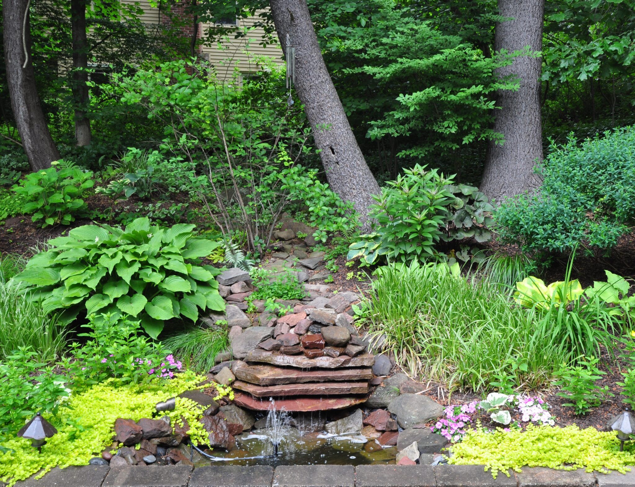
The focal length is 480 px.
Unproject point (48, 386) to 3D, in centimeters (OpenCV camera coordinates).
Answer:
(-160, 85, 288)

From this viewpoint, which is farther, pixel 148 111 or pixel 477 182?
pixel 477 182

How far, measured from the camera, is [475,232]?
5.12 m

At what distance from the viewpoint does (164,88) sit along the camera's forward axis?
525 cm

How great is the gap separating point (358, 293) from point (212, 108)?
2.57 metres

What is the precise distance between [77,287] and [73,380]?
88 centimetres

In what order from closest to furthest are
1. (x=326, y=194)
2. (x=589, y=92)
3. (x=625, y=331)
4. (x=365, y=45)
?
(x=625, y=331) → (x=326, y=194) → (x=365, y=45) → (x=589, y=92)

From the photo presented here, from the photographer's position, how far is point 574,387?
10.2ft

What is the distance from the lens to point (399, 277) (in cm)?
432

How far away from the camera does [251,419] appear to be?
3.80 metres

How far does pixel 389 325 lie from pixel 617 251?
2.52 m

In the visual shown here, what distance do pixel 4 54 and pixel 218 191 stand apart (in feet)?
12.0

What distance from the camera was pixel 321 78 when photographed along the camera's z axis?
6.17 metres

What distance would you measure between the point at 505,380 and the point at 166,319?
2738 millimetres

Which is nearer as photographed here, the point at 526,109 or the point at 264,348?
the point at 264,348

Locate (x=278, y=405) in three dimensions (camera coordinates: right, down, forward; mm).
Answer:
(-302, 1244, 3723)

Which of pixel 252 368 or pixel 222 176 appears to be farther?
pixel 222 176

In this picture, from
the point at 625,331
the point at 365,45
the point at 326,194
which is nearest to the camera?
the point at 625,331

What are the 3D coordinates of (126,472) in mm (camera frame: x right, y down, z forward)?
(-1054, 1267, 2674)

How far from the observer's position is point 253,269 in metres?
5.06

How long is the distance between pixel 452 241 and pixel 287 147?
3082 mm

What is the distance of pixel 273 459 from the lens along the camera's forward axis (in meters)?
3.35

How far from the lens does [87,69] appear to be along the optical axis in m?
7.06
